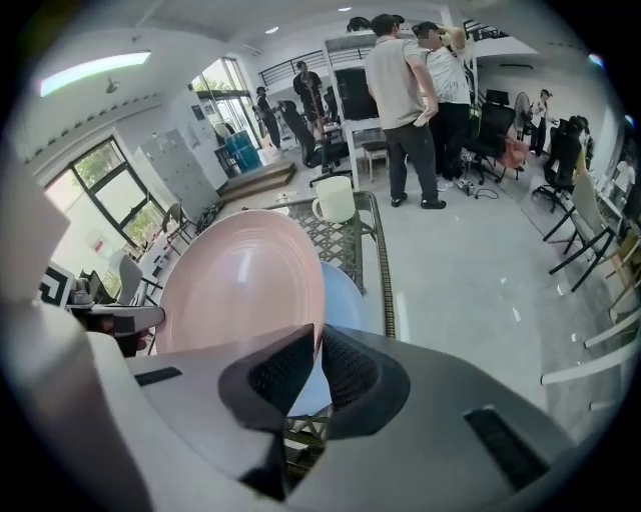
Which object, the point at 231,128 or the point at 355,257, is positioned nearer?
the point at 355,257

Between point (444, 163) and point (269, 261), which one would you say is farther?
point (444, 163)

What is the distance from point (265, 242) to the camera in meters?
0.164

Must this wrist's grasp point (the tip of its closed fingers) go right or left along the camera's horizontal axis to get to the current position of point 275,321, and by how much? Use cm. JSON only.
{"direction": "left", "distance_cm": 3.9}

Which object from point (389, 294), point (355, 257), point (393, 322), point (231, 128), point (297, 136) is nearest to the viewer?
point (393, 322)

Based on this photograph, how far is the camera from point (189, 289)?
6.10 inches

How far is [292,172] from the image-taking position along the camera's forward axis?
100.09 inches

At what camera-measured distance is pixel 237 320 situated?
5.88 inches

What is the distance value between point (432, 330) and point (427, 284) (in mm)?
283

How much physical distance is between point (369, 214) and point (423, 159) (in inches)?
39.87

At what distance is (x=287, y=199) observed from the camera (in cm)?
195.7

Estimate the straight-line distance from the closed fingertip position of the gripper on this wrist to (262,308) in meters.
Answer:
0.071

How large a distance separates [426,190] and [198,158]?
378.9cm

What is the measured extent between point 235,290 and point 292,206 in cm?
39.3

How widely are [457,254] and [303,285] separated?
1.222 meters

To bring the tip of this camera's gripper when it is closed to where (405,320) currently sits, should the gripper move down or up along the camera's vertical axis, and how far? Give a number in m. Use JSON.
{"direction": "down", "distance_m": 0.326}

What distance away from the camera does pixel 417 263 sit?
92.6 cm

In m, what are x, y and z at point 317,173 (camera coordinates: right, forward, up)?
(-0.053, 2.282, 1.287)

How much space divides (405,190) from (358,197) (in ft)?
4.517

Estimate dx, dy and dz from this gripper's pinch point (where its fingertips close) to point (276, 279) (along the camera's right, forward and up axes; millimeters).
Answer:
(-40, 49, 25)

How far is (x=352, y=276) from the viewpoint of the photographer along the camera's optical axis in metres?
0.284

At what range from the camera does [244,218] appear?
15.9 centimetres

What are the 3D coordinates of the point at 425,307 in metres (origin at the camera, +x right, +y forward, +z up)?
(0.601, 0.748, -0.317)

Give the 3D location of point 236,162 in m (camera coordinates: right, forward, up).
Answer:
(-2.109, 3.166, 2.265)

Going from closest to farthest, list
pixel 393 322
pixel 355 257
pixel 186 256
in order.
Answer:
1. pixel 186 256
2. pixel 393 322
3. pixel 355 257

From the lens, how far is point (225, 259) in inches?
6.71
